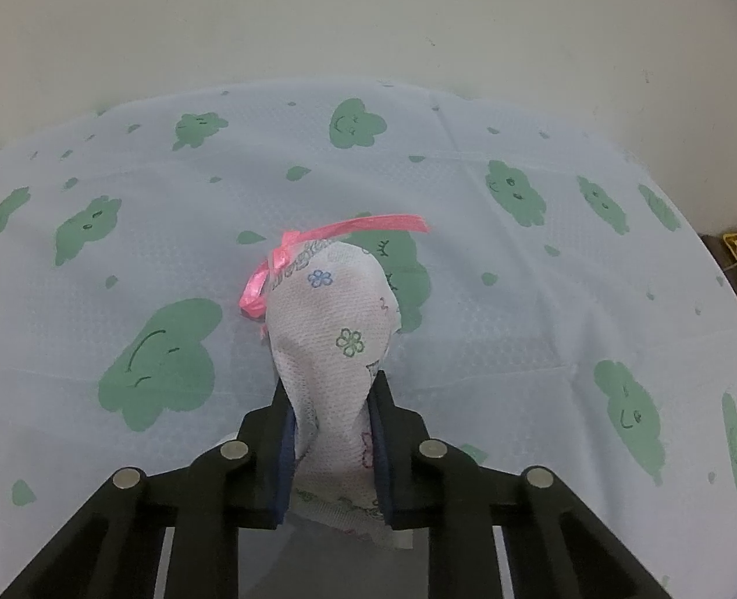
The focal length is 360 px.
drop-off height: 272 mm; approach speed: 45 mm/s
Prompt: From the camera, how far is the surface at column 237, row 420?
Response: The camera is 0.114m from the surface at column 237, row 420.

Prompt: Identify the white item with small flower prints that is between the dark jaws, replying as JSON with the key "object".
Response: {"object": "small fabric pouch"}

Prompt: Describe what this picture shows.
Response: A black two-fingered gripper holds a small white floral pouch with a pink ribbon above a pale cloth printed with green smiling clouds.

Prompt: What's nearer the camera in this picture, the surface at column 256, row 523 or the surface at column 121, row 454?
Response: The surface at column 256, row 523, I think.

Prompt: Out of the surface at column 261, row 444 and the white floral pouch at column 334, row 326, which is closer in?
Response: The surface at column 261, row 444 is in front.

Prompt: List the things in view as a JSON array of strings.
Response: ["gripper fingers", "floral pouch", "pink ribbon", "cloth with green cloud print", "plain pale wall"]

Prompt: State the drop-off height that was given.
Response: The drop-off height is 272 mm.

Prompt: Determine whether the surface at column 382, row 69 is located at a distance greater than 0.7m from the camera.
Response: No.

